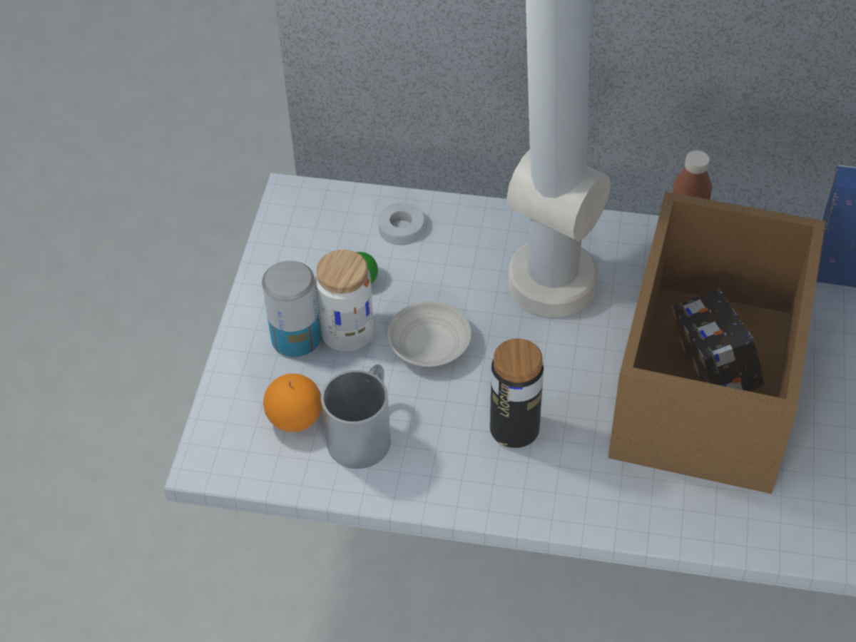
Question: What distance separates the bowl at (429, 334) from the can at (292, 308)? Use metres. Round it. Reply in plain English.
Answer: The straight-line distance between the bowl at (429, 334) and the can at (292, 308) is 0.2 m.

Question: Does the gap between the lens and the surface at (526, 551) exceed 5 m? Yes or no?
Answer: no

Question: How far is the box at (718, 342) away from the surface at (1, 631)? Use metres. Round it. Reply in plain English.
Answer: Between the box at (718, 342) and the surface at (1, 631), the distance is 1.3 m.

